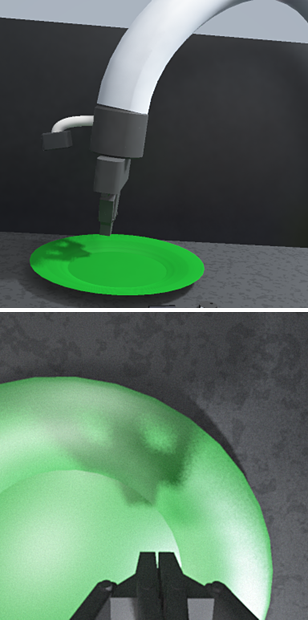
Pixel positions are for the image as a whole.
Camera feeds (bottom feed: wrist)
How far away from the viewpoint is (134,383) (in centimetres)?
14.2

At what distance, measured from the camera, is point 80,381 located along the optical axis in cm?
12.5

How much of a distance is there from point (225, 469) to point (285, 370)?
62 millimetres

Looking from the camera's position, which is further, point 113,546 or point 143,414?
point 113,546

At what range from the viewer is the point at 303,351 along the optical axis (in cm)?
14.3

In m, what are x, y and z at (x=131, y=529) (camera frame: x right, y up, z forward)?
(-0.013, -0.037, 0.154)

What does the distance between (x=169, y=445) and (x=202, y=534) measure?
0.178 ft

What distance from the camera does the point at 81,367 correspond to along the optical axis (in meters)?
0.139

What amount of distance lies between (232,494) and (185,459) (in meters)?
0.031

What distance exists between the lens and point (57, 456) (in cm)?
14.0

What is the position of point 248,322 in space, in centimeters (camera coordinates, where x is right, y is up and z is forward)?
(4.8, 7.3, 13.9)

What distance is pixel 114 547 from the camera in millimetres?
155

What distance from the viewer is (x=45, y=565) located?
156 mm

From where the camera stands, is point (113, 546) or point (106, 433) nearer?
point (106, 433)

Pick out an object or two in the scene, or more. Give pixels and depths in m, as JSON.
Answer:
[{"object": "plate", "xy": [81, 500], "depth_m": 0.149}]

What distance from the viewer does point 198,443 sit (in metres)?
0.134

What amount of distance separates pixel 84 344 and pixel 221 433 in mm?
87
